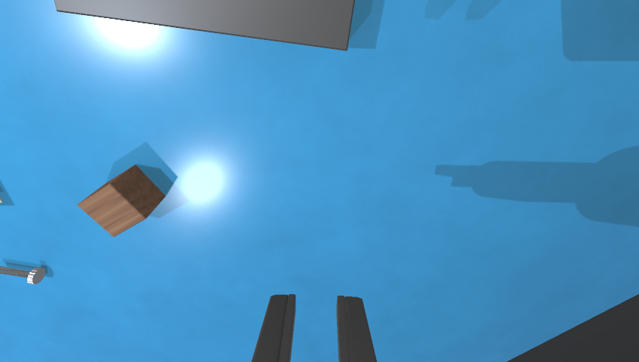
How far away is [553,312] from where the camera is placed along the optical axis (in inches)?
12.09

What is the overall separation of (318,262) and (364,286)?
2.16 inches

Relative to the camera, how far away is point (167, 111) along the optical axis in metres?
0.206

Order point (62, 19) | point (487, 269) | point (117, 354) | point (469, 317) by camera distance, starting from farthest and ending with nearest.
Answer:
point (117, 354) → point (469, 317) → point (487, 269) → point (62, 19)

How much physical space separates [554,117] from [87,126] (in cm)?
33.2

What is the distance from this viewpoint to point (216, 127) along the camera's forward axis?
0.694ft

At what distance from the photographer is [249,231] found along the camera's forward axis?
254mm

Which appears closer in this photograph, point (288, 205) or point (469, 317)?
point (288, 205)

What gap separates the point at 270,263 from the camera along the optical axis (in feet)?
0.891

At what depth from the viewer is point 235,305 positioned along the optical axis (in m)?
0.296

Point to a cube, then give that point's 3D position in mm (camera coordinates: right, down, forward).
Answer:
(123, 201), at (-134, 14, 202)

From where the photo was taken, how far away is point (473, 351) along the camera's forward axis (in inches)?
13.21

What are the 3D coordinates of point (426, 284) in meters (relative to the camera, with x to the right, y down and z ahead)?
(0.104, 0.100, 0.286)

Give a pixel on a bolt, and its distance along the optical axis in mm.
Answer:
(31, 275), 259 mm

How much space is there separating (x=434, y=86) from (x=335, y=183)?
98 mm

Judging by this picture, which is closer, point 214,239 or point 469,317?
point 214,239

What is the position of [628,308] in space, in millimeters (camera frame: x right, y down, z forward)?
(1315, 544, 1264)

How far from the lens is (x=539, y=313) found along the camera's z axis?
12.10 inches

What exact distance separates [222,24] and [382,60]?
0.099 meters
